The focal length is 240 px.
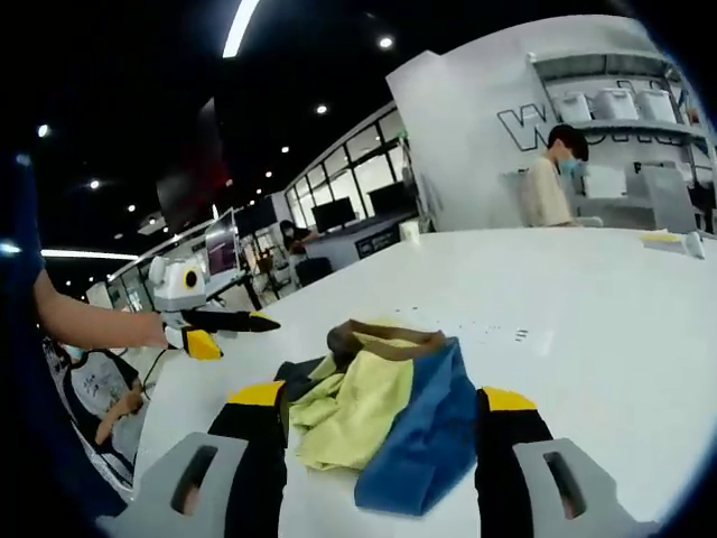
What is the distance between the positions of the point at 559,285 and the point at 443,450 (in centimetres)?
34.6

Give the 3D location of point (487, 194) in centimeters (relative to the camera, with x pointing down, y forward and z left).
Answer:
(-90.6, 214.4, -118.9)

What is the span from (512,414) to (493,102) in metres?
2.69

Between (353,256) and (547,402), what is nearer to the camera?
(547,402)

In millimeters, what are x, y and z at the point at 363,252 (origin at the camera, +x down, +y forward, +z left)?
(-291, 2373, 96)

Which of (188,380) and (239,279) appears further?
(239,279)

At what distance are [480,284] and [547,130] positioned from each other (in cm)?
225.6

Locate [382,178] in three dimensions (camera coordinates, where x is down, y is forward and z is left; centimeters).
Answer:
(-180.7, 389.7, -16.6)

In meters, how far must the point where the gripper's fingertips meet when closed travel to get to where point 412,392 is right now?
0.09

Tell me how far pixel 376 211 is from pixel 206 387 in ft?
12.54

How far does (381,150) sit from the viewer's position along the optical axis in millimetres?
3606

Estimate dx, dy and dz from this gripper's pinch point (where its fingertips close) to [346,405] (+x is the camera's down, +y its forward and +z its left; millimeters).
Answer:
(60, 73, 36)

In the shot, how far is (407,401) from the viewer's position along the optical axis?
0.638 feet

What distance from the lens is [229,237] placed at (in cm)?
75.8

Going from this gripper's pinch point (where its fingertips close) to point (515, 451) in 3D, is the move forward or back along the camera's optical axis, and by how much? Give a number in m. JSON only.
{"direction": "back", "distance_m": 0.079}

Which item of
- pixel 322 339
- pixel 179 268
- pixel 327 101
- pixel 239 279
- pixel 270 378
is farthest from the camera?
pixel 327 101

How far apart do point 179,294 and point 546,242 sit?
2.611ft

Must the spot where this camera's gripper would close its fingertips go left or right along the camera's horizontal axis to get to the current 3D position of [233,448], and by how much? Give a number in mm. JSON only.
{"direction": "left", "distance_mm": 53}

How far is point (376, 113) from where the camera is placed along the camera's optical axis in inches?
126.42

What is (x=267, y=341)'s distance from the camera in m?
0.49

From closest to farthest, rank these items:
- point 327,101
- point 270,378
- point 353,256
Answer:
point 270,378 → point 353,256 → point 327,101

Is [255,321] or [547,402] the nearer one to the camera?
[547,402]

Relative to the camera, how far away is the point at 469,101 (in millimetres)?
1780

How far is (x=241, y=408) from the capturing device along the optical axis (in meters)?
0.07

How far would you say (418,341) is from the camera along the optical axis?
27.6cm

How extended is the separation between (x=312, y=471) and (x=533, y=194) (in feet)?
4.18

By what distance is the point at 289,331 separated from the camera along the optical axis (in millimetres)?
505
